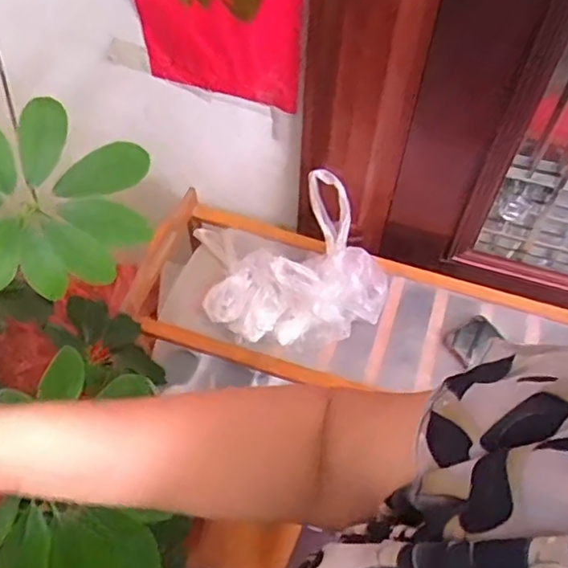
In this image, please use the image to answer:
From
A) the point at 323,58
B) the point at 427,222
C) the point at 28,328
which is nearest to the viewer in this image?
the point at 28,328

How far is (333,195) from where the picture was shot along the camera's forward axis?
0.874 meters

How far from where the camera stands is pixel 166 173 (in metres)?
1.052

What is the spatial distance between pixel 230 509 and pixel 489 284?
0.737 metres

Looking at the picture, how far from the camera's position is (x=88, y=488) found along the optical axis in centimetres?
34.8

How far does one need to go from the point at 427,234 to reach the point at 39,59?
2.431 ft

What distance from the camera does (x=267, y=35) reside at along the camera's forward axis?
76.9 cm

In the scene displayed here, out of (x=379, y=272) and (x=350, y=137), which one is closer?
(x=379, y=272)

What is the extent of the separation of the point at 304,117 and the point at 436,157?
26.6cm

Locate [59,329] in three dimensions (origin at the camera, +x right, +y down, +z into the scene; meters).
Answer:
(-0.262, 0.053, 0.709)

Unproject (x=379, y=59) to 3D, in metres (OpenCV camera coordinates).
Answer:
(0.122, -0.285, 0.757)

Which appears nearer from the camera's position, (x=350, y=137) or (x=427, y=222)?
(x=350, y=137)

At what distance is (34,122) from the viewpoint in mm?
507

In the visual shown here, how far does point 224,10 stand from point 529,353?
0.628 m

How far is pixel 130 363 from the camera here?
762 mm

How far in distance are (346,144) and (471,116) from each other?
194 millimetres

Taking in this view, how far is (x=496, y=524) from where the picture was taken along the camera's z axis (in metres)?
0.239

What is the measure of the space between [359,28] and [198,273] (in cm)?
43.4

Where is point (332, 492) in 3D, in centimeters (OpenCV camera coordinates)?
(2.9, 12.5, 36.7)

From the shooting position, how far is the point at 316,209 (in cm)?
88.8

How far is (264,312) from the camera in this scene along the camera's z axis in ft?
2.800

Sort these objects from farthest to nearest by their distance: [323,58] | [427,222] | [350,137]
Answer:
[427,222], [350,137], [323,58]

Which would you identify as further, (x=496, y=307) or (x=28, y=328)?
(x=496, y=307)
